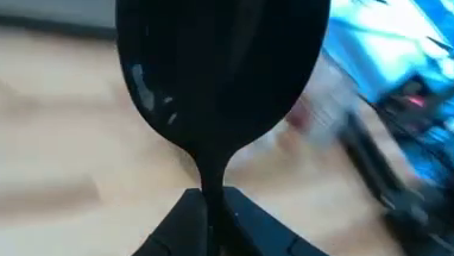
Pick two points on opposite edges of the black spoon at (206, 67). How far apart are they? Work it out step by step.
Physical span ~ 4.7 cm
Opposite edges: (121, 67), (314, 67)
Apparent span = 314 - 121 = 193 px
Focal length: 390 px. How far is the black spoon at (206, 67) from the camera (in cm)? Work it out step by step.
Distance from the camera = focal length * physical span / apparent span = 390 * 4.7 / 193 = 9.5 cm
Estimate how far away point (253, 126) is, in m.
0.097
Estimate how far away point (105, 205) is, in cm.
38.7
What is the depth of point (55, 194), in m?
0.366
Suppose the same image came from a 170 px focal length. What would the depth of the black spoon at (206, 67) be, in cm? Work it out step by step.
Distance from the camera = focal length * physical span / apparent span = 170 * 4.7 / 193 = 4.1 cm
